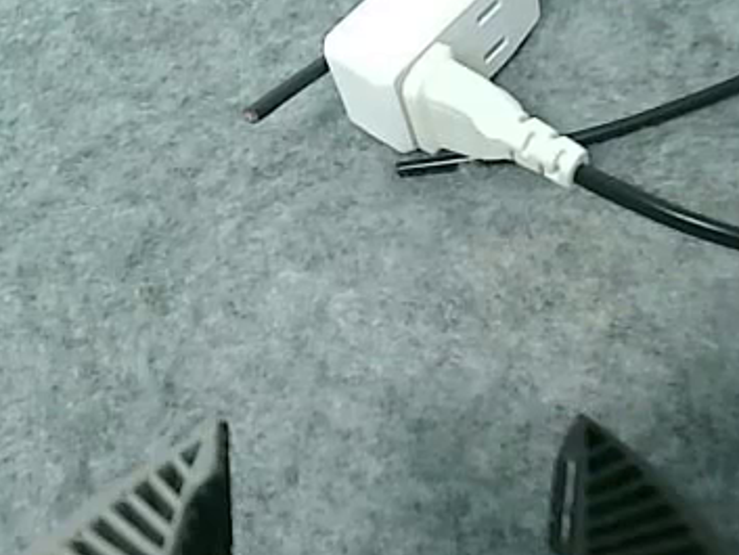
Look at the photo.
By what amount is the point at 243,290 deeper than the point at 733,432, in inches?
Answer: 1.2 inches
I'm trying to figure out if the point at 178,84 or the point at 323,539 is closer to the camera. Which?
Answer: the point at 323,539
Estimate depth: the point at 336,183. I need it in inches.
Answer: 7.6 inches
What's the distance between the point at 432,170 and the point at 336,183, in inches?
Answer: 0.8 inches
How far does the point at 706,344 lie from the point of view of this shot, in inches?
Answer: 6.4 inches
